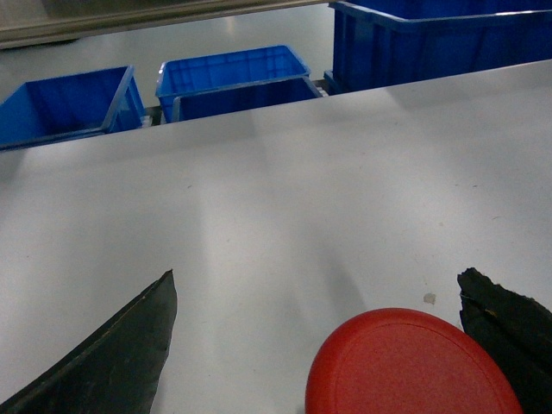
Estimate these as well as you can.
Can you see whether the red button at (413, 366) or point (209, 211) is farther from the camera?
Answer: Point (209, 211).
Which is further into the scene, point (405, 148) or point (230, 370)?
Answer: Point (405, 148).
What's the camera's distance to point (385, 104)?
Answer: 26.1 cm.
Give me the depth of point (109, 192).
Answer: 21.4 cm.
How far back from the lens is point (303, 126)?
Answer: 24.7 cm.
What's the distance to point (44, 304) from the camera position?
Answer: 16.5 cm.
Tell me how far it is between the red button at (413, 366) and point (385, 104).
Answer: 23.1 cm.
